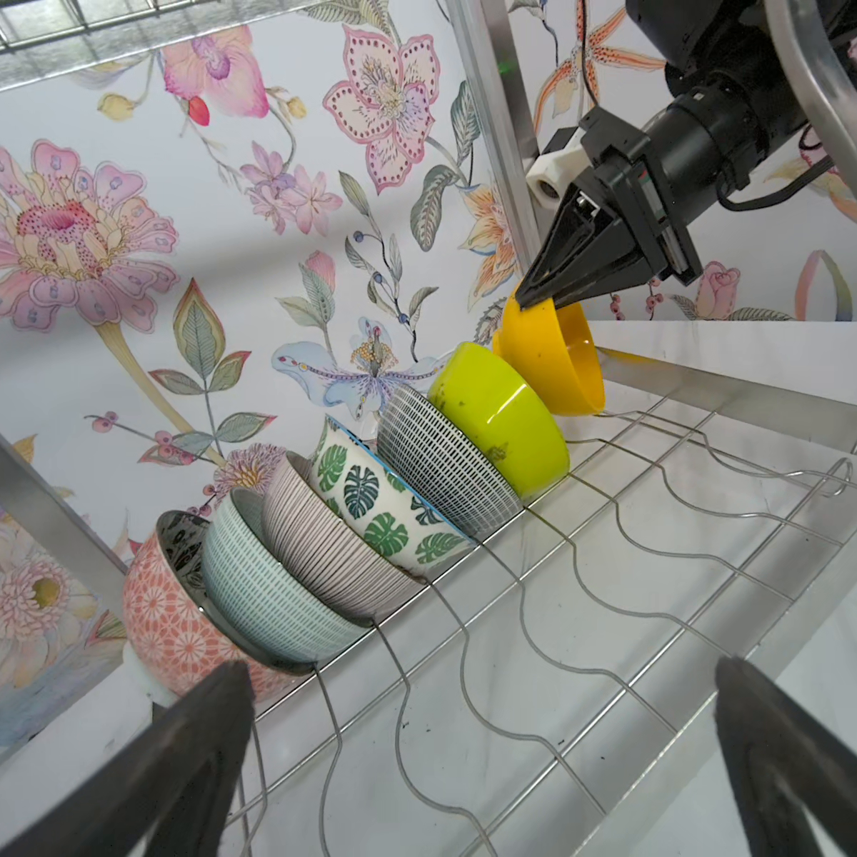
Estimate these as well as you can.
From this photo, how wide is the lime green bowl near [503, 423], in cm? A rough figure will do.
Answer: I'd put it at 4 centimetres.
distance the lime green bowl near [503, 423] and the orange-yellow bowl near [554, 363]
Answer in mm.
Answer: 68 millimetres
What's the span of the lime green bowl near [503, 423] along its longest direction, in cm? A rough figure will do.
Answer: About 10 centimetres.
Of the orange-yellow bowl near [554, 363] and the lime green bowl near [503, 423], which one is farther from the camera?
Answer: Looks like the orange-yellow bowl.
